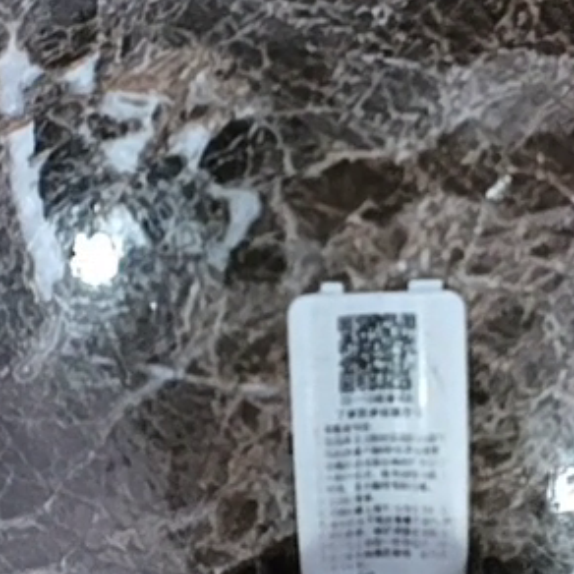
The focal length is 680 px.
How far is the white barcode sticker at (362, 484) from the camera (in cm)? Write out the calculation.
True span ≈ 2.3 cm
Endpoints: (298, 486), (467, 483)
Apparent span = √((467 - 298)² + (486 - 483)²) = 169 px
Distance from the camera = focal length · true span / apparent span = 680 · 2.3 / 169 = 9.3 cm
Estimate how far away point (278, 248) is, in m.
0.092
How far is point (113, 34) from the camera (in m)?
0.090
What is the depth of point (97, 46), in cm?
9.1
